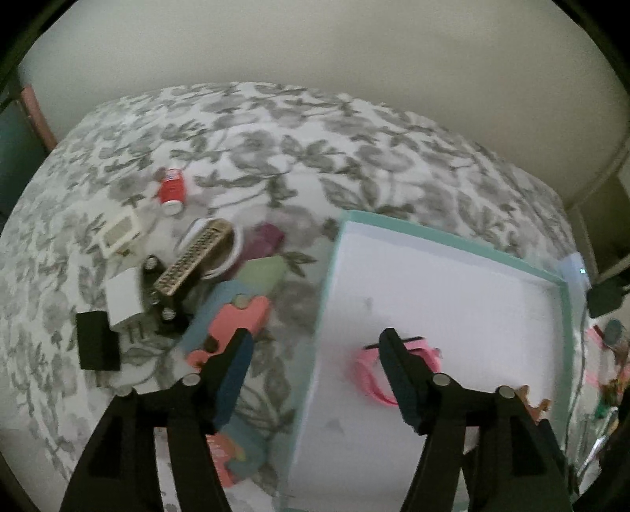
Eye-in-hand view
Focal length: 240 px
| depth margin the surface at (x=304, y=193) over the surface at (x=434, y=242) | 3.5 cm |
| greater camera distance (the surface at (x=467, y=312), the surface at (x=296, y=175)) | the surface at (x=296, y=175) |
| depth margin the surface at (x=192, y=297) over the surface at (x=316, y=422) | 3.4 cm |
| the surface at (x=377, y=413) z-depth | 15.1 cm |
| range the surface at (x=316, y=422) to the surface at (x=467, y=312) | 15.7 cm |
